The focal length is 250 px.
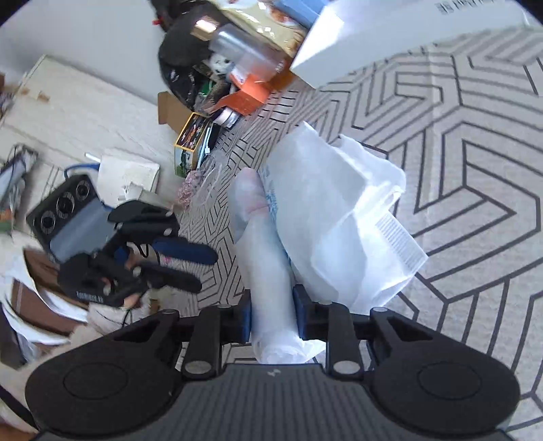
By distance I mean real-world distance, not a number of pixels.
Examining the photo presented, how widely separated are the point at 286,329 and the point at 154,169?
0.940m

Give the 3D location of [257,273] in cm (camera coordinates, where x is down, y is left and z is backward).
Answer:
(2.2, 0.9, -14.8)

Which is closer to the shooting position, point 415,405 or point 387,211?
point 415,405

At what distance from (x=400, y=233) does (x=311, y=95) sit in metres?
0.231

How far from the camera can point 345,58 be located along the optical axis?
204mm

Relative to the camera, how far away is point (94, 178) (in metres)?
0.815

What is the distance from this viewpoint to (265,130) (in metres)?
0.357

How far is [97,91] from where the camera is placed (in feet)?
2.602

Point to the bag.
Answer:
[326,203]

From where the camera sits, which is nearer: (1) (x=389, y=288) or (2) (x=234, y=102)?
(1) (x=389, y=288)

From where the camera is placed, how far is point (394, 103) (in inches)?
6.34

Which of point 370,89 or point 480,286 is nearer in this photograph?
point 480,286

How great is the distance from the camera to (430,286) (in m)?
0.104

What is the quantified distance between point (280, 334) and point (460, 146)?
14.2 cm

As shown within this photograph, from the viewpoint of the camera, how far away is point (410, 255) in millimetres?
117

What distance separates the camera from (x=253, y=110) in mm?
456

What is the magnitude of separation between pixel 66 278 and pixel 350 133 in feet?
0.907

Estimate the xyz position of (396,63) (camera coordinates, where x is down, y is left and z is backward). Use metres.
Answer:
(-0.155, -0.111, -0.169)
